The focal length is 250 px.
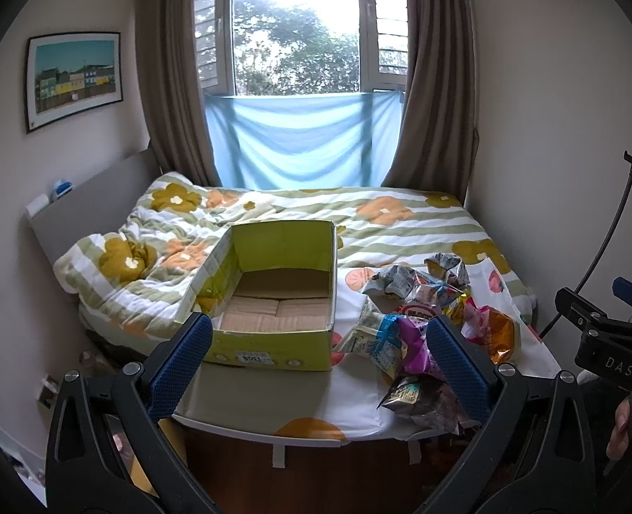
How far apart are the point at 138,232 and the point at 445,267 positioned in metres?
1.257

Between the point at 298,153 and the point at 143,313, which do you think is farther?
the point at 298,153

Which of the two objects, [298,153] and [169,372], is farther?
[298,153]

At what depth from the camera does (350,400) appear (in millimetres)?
357

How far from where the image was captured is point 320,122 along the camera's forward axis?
4.722 ft

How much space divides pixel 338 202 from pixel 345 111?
603 mm

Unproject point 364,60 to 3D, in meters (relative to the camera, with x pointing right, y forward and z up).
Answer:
(0.298, 1.206, 1.215)

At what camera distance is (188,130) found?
1364 mm

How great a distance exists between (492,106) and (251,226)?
1444 millimetres

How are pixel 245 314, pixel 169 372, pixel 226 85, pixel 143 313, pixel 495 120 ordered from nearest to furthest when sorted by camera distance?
1. pixel 169 372
2. pixel 245 314
3. pixel 143 313
4. pixel 495 120
5. pixel 226 85

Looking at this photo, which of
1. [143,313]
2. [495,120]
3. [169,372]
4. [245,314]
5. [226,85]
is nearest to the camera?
[169,372]

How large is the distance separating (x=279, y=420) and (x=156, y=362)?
33.4 centimetres

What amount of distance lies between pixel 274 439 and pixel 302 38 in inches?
73.49

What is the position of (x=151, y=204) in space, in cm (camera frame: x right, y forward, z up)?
(-89.3, 114.2, 27.5)

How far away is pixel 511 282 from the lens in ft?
2.458

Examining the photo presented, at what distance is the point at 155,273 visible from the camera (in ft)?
2.942

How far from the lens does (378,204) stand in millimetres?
1321

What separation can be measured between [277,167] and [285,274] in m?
1.207

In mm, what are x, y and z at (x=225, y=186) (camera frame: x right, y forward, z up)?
(-674, 1739, 518)

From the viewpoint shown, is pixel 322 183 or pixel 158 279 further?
pixel 322 183

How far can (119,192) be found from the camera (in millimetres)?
998

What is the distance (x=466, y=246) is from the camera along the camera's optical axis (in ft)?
3.279

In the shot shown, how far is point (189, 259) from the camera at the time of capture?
3.200ft
